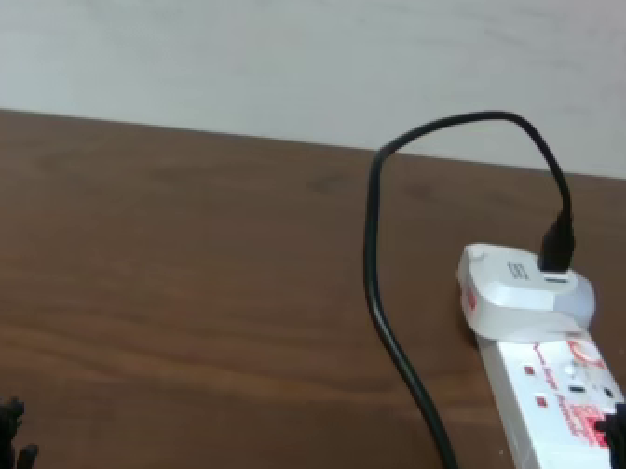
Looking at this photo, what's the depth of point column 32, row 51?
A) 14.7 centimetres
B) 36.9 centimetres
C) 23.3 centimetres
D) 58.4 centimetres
D)
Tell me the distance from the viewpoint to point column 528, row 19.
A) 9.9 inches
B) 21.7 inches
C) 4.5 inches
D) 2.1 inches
B)
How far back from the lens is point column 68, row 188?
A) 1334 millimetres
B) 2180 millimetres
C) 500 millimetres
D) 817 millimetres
C)
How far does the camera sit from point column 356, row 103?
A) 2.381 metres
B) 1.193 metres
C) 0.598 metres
C)
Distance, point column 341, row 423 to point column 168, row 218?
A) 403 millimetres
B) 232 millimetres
B)
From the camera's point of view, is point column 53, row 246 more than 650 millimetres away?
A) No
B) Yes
A)
